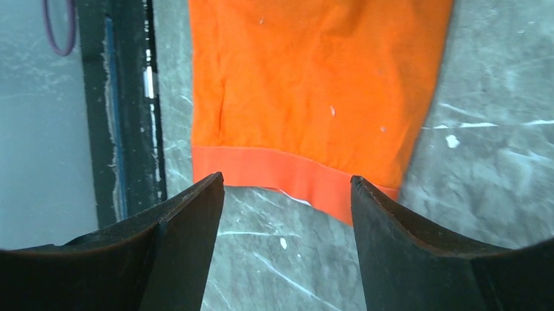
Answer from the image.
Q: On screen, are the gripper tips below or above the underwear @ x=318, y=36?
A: below
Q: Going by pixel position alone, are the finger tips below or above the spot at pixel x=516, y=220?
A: above
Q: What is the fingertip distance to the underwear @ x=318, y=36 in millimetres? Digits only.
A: 104
